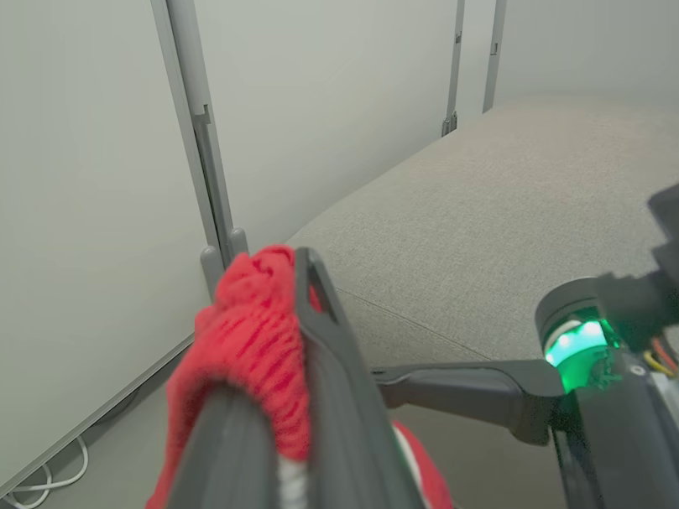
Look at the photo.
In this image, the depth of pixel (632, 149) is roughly 73.5 cm.
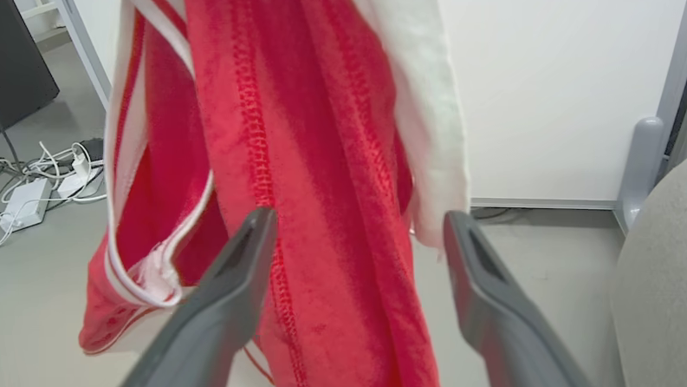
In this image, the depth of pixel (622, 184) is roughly 69.8 cm.
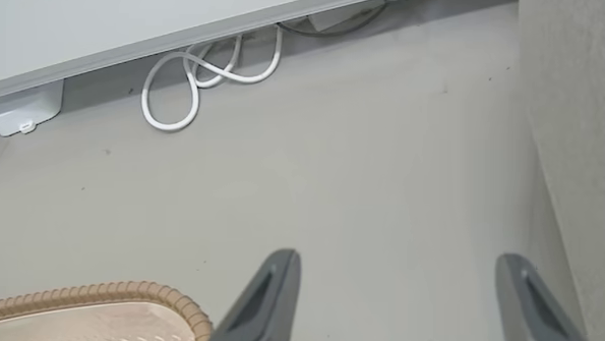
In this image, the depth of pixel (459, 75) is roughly 57.3 cm.
